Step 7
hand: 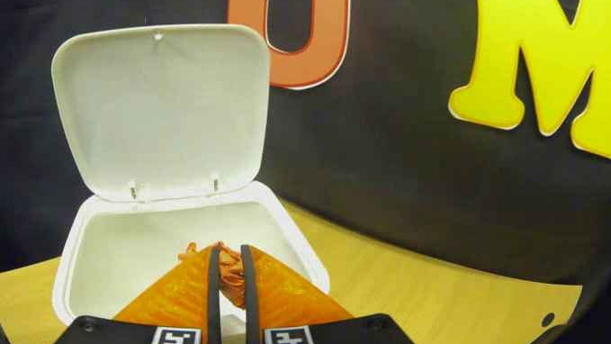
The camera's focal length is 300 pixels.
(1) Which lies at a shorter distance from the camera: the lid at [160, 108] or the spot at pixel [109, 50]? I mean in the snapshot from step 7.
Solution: The spot at pixel [109, 50].
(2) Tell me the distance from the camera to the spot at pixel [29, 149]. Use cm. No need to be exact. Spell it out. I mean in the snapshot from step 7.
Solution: Fifty-six centimetres.
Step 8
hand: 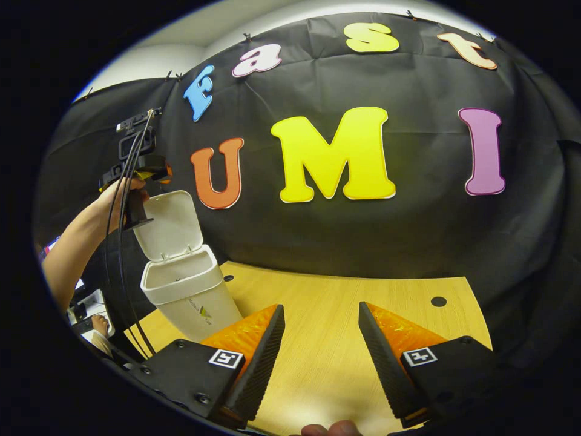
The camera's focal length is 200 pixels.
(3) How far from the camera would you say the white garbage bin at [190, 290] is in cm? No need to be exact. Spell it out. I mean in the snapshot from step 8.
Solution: Thirty-three centimetres.
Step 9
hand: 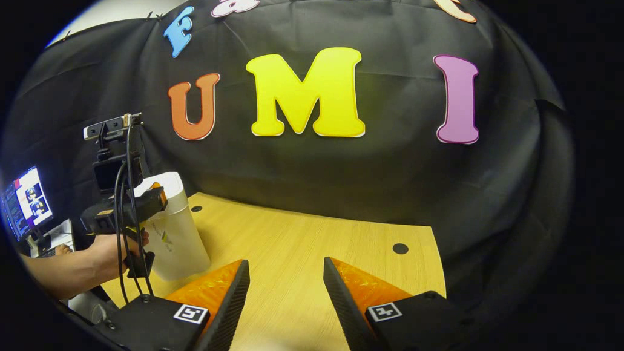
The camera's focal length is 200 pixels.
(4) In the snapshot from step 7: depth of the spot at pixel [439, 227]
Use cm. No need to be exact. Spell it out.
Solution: Forty-nine centimetres.
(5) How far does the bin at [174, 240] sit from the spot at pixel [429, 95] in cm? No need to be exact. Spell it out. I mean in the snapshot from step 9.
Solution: Seventy-seven centimetres.
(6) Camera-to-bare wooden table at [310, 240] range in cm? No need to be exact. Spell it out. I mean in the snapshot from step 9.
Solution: Sixty-one centimetres.
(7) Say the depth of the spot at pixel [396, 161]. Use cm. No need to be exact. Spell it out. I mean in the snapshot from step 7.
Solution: Forty-seven centimetres.
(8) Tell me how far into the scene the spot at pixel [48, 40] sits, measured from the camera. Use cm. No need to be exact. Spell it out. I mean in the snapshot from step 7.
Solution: Forty-four centimetres.
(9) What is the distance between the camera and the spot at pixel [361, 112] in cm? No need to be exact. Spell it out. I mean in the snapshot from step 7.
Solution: Forty-six centimetres.
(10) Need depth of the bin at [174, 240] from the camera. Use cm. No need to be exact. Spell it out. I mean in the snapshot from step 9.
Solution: Thirty-five centimetres.
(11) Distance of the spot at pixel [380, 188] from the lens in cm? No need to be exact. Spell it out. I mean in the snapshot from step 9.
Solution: Fifty-nine centimetres.
